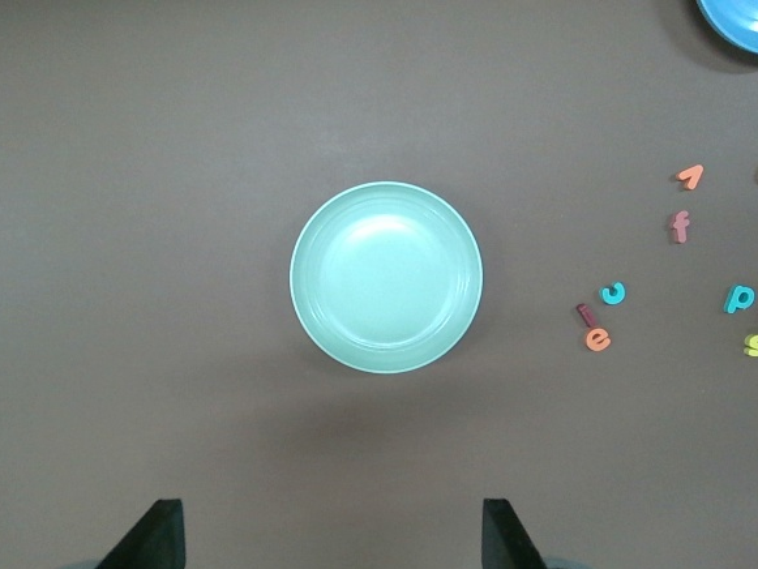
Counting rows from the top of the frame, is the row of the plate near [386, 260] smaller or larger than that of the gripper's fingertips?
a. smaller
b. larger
a

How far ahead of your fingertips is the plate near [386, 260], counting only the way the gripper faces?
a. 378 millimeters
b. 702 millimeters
a

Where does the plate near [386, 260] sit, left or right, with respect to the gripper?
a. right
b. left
a

